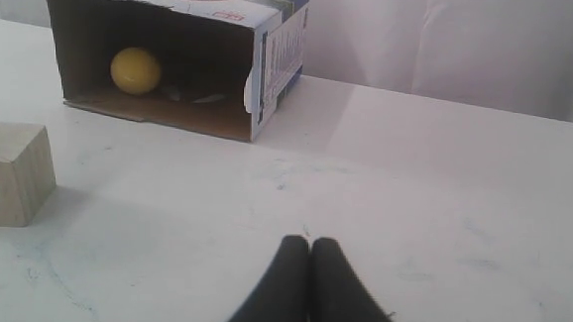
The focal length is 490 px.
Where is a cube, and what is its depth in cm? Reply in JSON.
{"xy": [19, 173], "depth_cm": 37.8}
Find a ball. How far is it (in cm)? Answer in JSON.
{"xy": [136, 70], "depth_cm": 61.9}
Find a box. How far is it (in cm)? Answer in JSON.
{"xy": [277, 53], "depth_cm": 58.1}
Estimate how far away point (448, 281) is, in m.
0.39
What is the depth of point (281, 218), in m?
0.44
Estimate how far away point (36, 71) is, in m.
0.68
